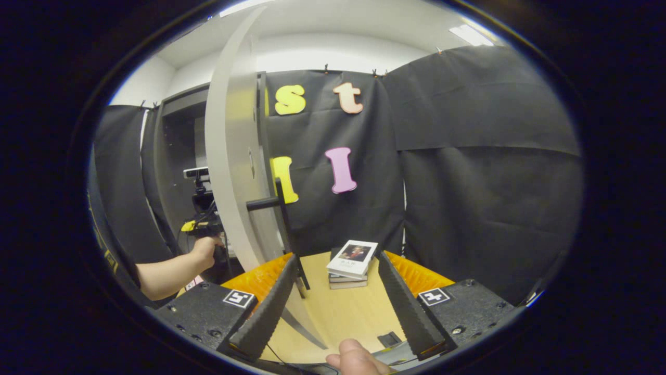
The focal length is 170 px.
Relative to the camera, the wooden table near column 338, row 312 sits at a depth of 0.555m.
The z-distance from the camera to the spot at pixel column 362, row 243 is 0.876m.
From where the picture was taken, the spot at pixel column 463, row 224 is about 0.761m away.
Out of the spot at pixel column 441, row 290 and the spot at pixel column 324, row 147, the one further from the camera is the spot at pixel column 324, row 147.
